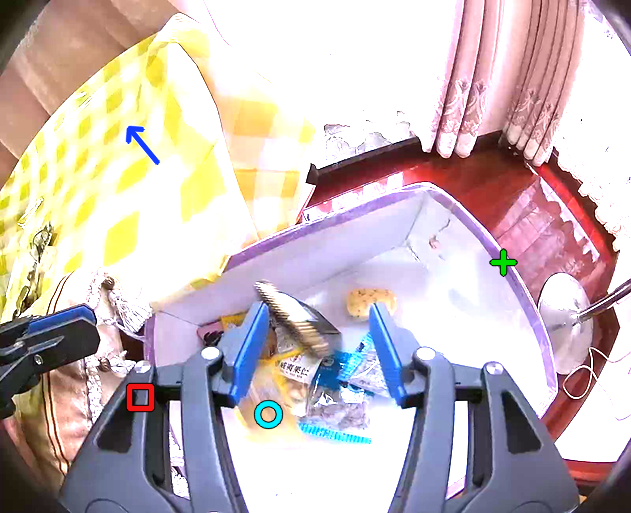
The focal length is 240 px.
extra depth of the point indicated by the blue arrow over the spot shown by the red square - 25.9 cm.
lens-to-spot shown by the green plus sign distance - 16.3 cm.
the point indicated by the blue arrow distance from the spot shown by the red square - 48.0 cm.
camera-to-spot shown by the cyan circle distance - 21.4 cm.
